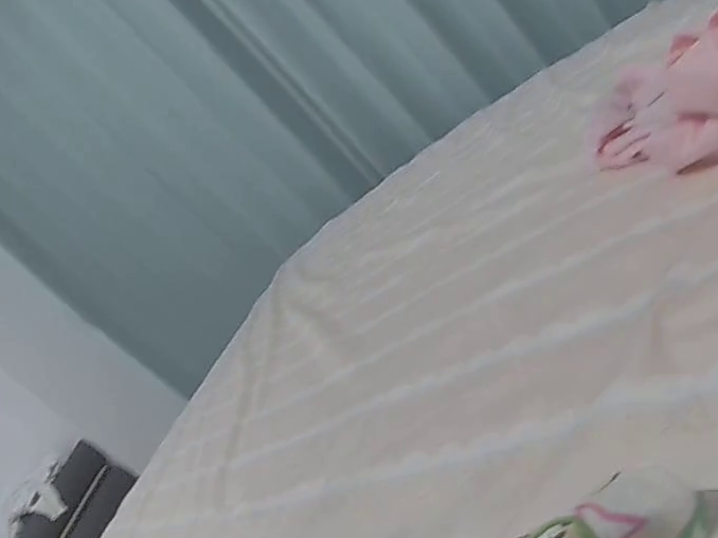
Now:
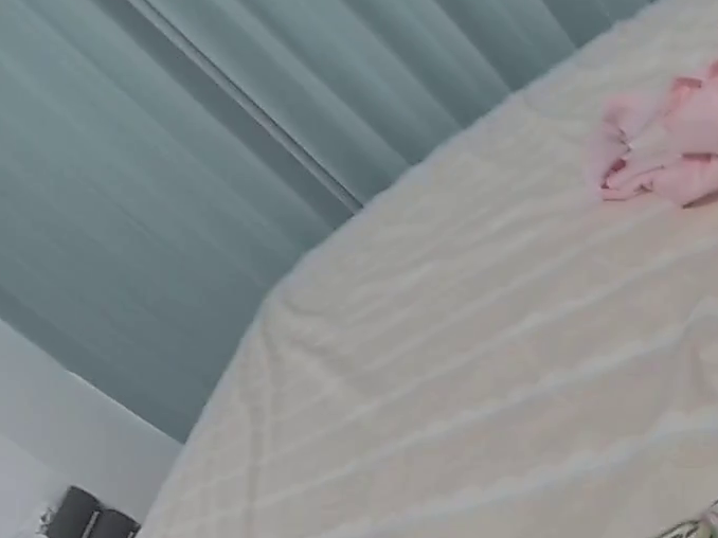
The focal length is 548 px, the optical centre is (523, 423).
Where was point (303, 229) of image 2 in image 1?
[324, 202]
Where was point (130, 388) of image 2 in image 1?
[149, 346]
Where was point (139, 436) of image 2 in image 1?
[153, 395]
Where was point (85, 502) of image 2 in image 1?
[93, 457]
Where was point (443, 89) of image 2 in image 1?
[476, 64]
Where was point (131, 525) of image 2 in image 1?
[131, 481]
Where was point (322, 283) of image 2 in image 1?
[334, 250]
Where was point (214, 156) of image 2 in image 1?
[242, 120]
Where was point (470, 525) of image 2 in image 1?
[409, 491]
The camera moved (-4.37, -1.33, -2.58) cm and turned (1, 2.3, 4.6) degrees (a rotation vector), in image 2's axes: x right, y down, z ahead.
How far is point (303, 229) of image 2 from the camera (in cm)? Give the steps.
Match in image 1: (324, 202)
Lens distortion: too large to triangulate
Depth by eye ~ 159.2 cm
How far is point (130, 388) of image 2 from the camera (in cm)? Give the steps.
Match in image 1: (149, 346)
Lens distortion: too large to triangulate
Depth by eye ~ 213.7 cm
